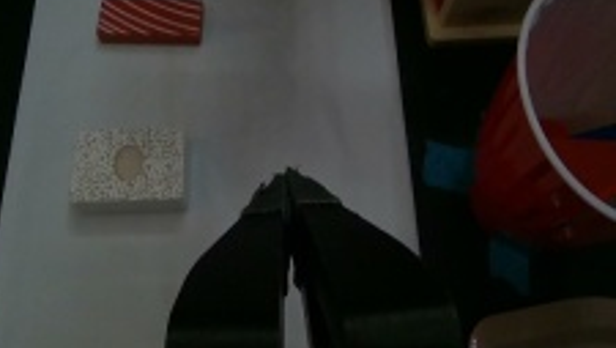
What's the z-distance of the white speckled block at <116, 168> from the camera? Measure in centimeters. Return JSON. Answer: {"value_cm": 26.0}
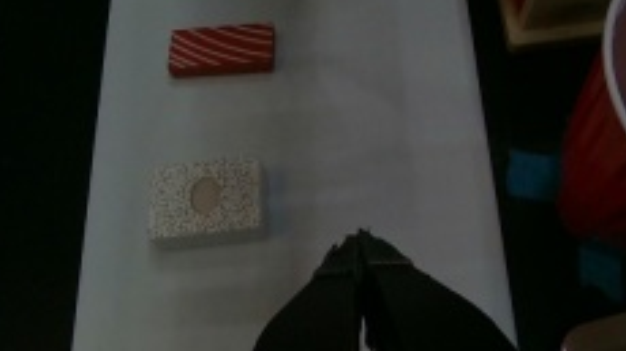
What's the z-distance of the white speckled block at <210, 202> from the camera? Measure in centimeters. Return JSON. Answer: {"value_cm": 25.5}
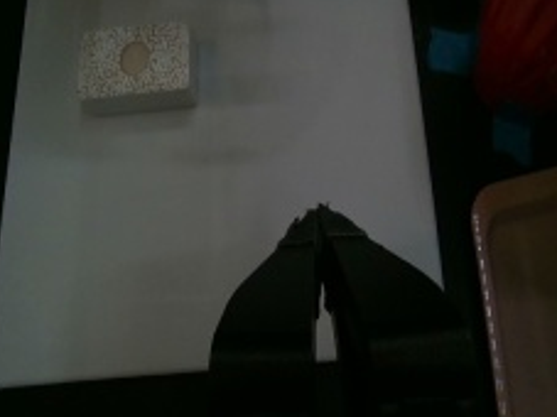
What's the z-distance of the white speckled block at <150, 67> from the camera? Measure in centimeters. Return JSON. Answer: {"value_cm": 23.3}
